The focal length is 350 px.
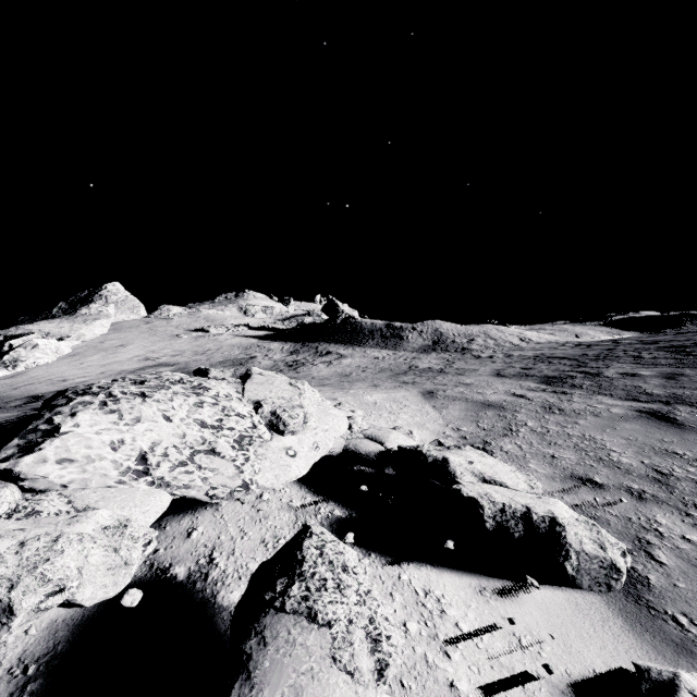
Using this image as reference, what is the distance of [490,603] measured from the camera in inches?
84.8

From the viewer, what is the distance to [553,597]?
229cm

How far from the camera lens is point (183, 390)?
109 inches

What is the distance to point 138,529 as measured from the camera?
1623 mm

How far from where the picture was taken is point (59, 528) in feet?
4.80

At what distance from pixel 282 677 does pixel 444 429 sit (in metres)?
4.76

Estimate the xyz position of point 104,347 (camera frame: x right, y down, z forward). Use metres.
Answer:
(-19.72, -0.04, 28.11)

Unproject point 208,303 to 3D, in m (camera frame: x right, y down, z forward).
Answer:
(-23.40, -7.56, 58.28)

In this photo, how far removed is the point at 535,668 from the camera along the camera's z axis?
69.9 inches

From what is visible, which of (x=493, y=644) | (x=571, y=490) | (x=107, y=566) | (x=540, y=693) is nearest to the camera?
(x=107, y=566)

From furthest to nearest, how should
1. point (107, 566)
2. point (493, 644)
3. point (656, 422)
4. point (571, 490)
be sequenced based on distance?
point (656, 422) > point (571, 490) > point (493, 644) > point (107, 566)

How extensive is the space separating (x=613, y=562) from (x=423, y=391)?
617 centimetres

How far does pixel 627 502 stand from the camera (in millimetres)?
3379

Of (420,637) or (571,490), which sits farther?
(571,490)

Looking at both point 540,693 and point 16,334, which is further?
point 16,334

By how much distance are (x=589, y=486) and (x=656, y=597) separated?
4.63 ft

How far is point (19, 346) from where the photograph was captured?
22.9 m

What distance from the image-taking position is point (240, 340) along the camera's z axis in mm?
35781

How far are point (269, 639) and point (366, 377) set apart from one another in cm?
1233

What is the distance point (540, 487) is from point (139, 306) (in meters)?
53.3

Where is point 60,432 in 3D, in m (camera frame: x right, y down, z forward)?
(-1.52, 0.44, 1.83)

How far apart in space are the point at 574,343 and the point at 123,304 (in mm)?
50537

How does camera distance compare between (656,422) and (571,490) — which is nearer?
(571,490)
